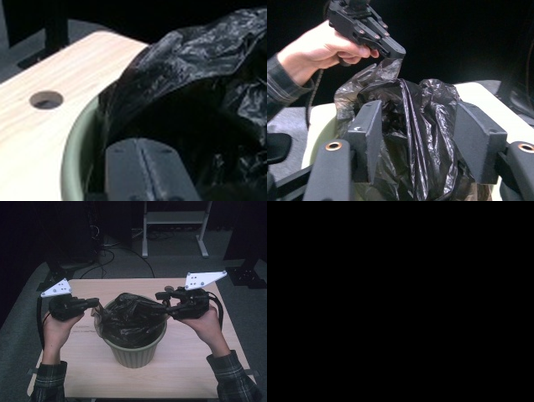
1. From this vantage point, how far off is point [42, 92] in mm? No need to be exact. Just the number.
579
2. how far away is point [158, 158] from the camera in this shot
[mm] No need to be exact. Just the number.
105
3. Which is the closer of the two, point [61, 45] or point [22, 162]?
point [22, 162]
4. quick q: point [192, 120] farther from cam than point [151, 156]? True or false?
True
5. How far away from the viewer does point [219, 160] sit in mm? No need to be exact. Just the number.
164
